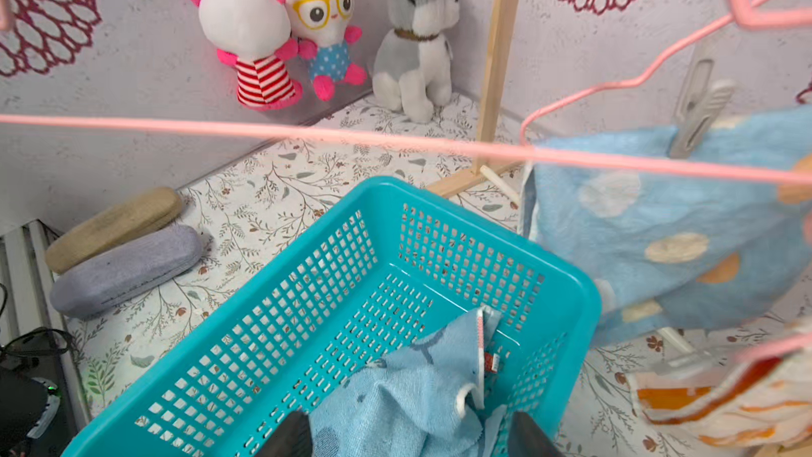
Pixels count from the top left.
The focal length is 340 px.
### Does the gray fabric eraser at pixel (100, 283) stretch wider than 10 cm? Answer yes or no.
no

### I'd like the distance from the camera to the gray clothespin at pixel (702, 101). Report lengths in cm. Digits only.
20.2

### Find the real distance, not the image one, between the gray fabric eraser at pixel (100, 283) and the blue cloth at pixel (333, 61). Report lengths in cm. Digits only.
48.2

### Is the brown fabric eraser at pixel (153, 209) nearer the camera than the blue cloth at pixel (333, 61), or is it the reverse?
brown fabric eraser

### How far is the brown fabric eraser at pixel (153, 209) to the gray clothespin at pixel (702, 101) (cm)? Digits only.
59.8

